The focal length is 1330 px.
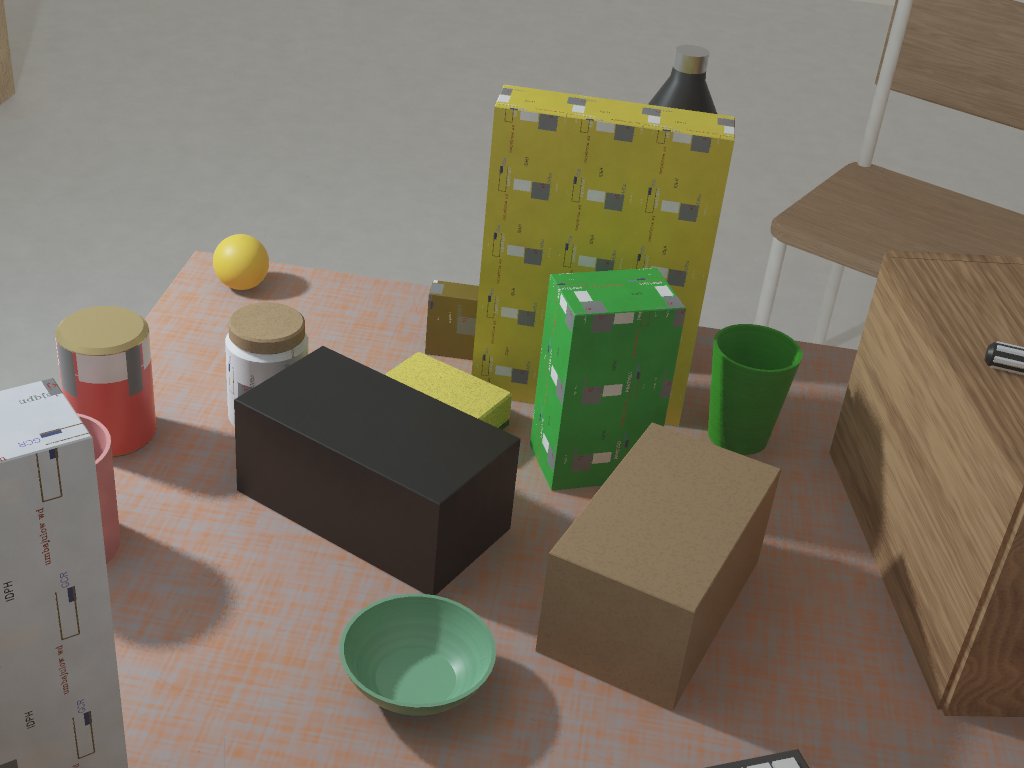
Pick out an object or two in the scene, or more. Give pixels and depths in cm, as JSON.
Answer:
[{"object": "ball", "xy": [241, 262], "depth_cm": 133.5}]

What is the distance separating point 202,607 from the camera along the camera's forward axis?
988 millimetres

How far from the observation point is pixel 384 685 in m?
0.935

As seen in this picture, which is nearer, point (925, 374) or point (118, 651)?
point (118, 651)

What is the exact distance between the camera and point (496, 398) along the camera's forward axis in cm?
118.6

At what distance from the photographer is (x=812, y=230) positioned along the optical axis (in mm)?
2469

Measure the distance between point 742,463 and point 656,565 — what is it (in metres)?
0.149

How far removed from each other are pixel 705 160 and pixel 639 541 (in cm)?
33.6

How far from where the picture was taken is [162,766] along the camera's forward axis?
0.865 m

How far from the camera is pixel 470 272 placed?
3.162m

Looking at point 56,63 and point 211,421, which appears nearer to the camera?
point 211,421

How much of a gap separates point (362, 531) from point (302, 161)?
269.2cm

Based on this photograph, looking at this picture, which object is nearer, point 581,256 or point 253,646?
point 253,646

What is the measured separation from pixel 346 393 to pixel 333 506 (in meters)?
0.094

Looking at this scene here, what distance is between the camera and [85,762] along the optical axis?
0.770 meters

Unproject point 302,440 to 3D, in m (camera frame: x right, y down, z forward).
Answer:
(-0.161, 0.044, 1.024)

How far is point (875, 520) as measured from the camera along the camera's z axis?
1104mm

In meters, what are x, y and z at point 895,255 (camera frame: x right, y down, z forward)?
(0.319, -0.107, 1.107)
